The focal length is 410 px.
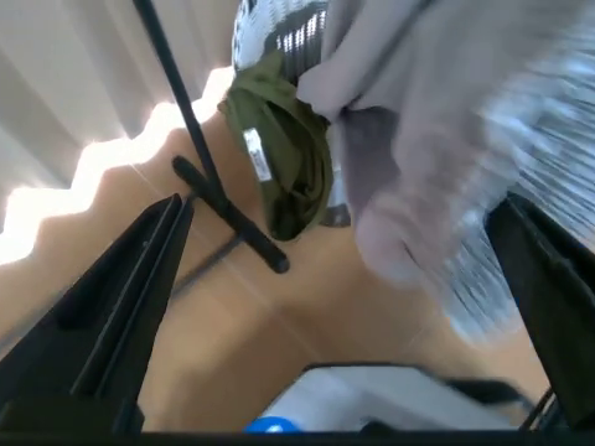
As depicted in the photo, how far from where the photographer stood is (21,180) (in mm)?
850

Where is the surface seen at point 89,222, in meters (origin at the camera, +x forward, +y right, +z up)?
(0.928, -0.478, 0.002)

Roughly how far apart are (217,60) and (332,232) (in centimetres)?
51.0

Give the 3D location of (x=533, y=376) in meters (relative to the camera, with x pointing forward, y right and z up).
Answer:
(0.777, 0.462, -0.301)

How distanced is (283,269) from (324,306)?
0.387 ft

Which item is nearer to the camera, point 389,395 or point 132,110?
point 389,395

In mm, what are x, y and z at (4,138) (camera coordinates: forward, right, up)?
(767, -557, 161)

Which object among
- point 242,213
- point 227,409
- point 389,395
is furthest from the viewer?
point 242,213

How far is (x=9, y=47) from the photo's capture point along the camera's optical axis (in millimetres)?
680

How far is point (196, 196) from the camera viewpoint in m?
0.971

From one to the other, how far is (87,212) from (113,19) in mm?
425

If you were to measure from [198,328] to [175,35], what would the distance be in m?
0.626

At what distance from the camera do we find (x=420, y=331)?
2.715ft

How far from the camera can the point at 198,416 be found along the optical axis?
76.7 centimetres

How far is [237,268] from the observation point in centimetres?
88.8

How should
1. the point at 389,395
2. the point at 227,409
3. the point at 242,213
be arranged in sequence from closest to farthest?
the point at 389,395 → the point at 227,409 → the point at 242,213

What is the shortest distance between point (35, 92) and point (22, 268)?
1.246 feet

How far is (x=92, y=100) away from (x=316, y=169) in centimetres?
57.3

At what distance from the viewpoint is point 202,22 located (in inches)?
35.07

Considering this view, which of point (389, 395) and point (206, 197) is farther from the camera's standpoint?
point (206, 197)

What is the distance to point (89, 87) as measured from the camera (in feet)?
2.696

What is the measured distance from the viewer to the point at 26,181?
859 mm
